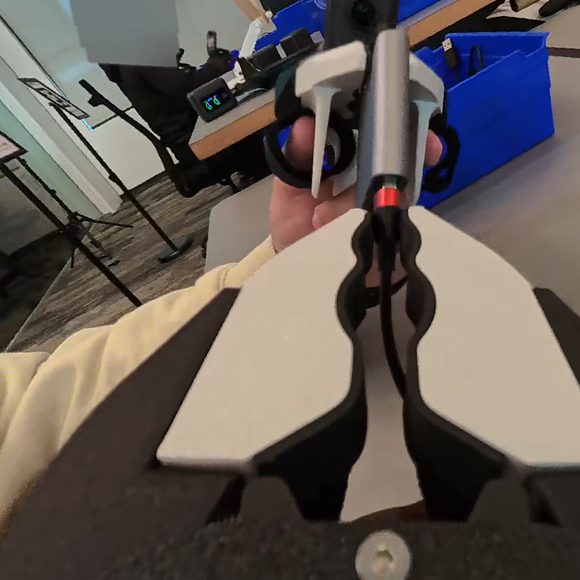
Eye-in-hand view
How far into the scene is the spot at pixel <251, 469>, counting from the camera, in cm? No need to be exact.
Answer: 7 centimeters.
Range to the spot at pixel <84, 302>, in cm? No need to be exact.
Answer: 340 centimeters.
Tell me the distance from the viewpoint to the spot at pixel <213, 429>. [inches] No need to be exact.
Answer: 3 inches.
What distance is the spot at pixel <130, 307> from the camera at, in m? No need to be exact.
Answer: 2.86 meters.
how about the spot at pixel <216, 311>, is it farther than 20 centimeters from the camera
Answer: No.
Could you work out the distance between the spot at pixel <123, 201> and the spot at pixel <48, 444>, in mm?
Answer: 5371 millimeters.
